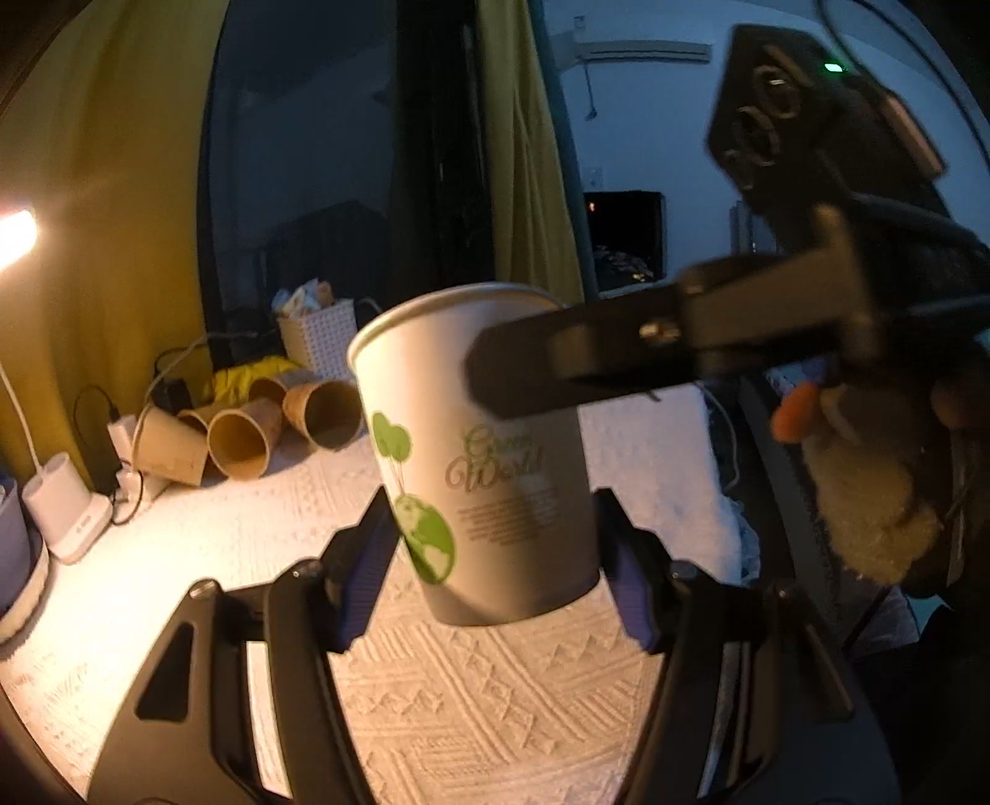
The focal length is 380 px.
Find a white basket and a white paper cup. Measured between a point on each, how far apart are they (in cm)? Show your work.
White basket: at (317, 339), depth ~ 49.6 cm
White paper cup: at (489, 498), depth ~ 9.0 cm
Difference across the image ~ 27.7 cm
Depth difference = 49.6 - 9.0 = 40.6 cm
Distance = sqrt(difference across the image**2 + depth difference**2) = sqrt(27.7**2 + 40.6**2) = 49.1 cm
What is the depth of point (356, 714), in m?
0.13
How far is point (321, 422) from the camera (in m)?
0.39
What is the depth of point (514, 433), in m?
0.09
